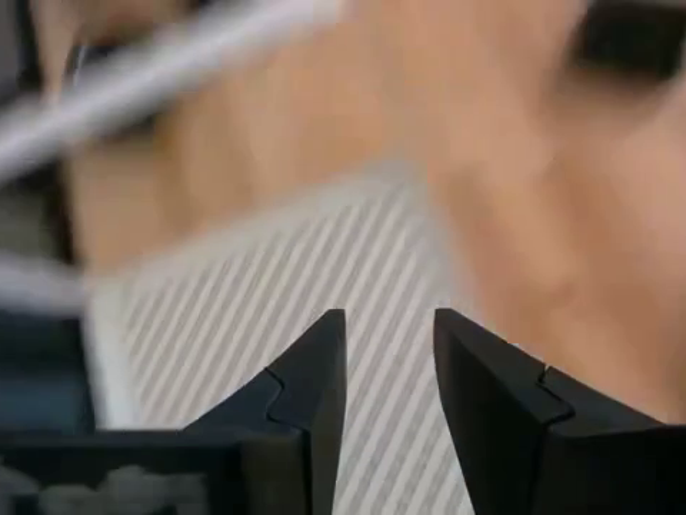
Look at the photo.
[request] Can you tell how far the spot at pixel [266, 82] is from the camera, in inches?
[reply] 13.1in
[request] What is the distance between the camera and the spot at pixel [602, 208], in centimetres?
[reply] 25.6cm
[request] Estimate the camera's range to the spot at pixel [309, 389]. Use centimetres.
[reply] 6.9cm
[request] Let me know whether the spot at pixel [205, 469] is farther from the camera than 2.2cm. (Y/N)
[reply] Y
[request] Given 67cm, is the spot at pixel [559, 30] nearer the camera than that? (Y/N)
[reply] Y
